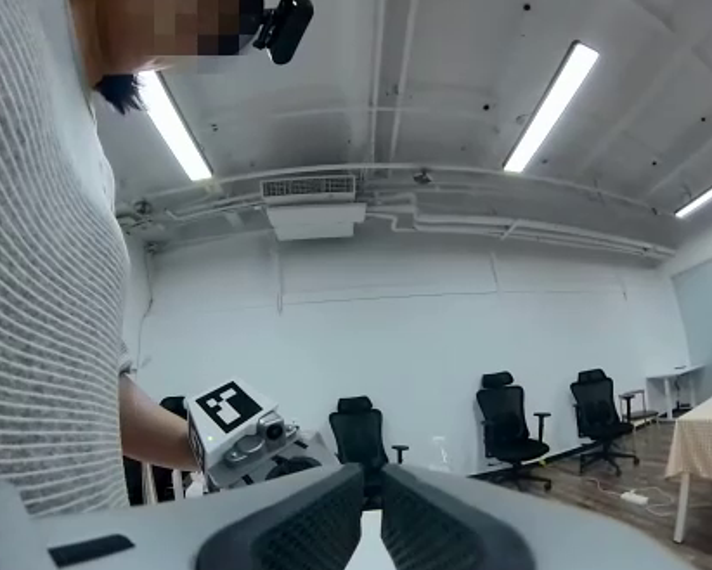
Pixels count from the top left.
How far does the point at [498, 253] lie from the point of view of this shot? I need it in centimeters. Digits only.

312.3

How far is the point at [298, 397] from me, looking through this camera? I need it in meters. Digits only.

2.446

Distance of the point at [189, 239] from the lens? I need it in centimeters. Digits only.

304.6

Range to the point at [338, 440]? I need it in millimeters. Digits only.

2063

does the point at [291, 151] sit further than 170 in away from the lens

No.

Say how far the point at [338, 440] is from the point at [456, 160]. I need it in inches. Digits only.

130.3

